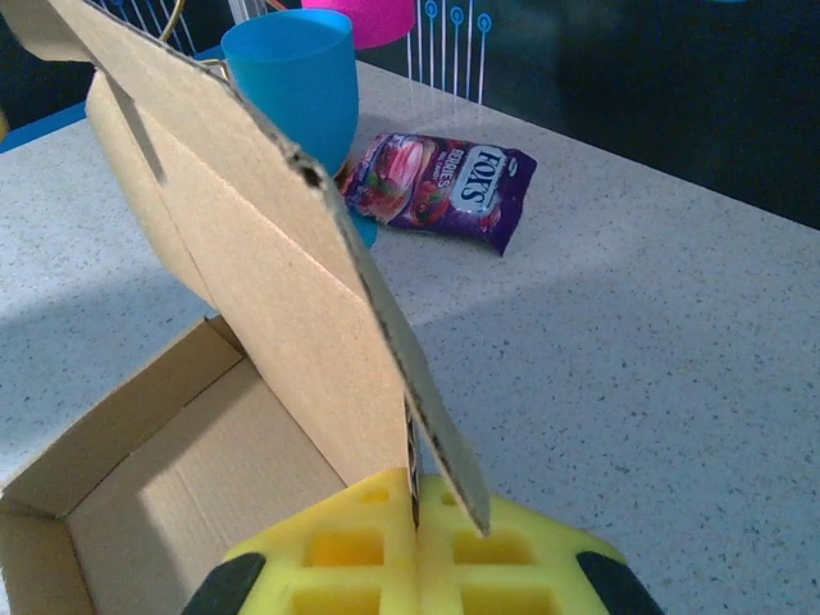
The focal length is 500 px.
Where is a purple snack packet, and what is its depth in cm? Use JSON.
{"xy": [417, 182], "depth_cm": 44.0}
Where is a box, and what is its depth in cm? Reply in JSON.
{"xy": [272, 409], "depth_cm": 30.2}
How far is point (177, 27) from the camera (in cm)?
71.0
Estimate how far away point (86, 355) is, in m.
0.368
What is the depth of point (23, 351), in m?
0.376
